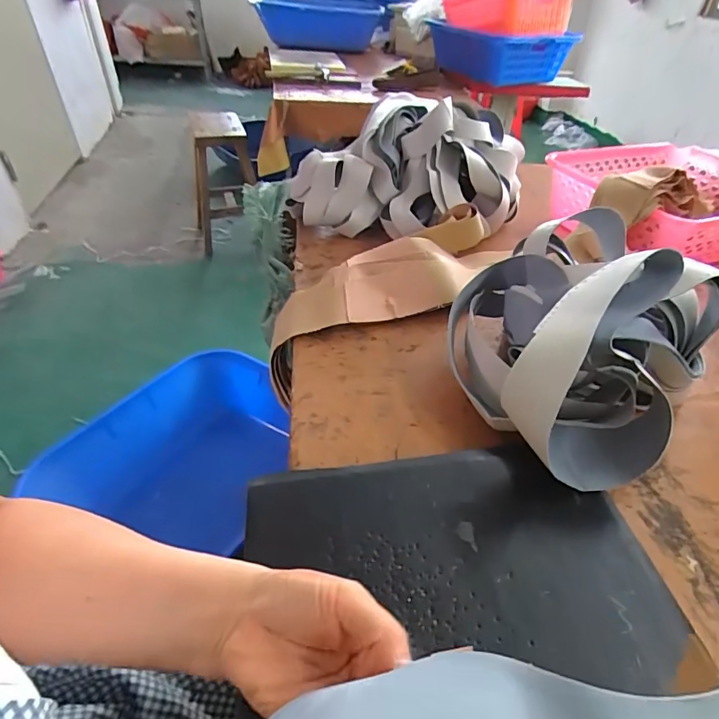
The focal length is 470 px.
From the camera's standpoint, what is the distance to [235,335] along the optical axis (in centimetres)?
160.7

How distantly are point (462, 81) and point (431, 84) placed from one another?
11.0 cm

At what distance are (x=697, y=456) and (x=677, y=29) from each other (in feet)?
8.449

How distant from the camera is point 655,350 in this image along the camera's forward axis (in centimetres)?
44.7

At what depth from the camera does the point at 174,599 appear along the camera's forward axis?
0.305m

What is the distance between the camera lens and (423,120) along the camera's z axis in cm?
77.8

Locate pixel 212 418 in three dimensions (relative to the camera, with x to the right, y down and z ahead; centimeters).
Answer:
(-38.5, 15.7, 133.4)

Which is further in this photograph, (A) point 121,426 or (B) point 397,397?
(A) point 121,426

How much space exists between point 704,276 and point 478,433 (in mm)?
251

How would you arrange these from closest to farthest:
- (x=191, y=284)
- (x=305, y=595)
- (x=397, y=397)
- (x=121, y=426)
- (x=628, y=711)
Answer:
1. (x=628, y=711)
2. (x=305, y=595)
3. (x=397, y=397)
4. (x=121, y=426)
5. (x=191, y=284)

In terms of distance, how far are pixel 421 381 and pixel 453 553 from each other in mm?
217

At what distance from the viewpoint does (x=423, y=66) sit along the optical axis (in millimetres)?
1566

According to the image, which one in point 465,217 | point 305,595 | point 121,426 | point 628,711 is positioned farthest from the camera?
point 121,426

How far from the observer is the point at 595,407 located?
1.384ft

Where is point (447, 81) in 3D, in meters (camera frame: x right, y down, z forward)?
(0.309, -0.957, 1.582)

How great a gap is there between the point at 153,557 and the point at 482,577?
0.756 ft

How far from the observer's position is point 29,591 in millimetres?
315

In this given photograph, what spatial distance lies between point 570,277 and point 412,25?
175.4 centimetres

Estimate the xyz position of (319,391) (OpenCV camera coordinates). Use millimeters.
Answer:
(-41, 35, 534)

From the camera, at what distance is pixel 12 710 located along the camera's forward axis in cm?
21.5

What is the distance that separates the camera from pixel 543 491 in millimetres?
406

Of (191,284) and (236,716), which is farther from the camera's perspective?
(191,284)

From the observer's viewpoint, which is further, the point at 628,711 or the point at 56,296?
the point at 56,296
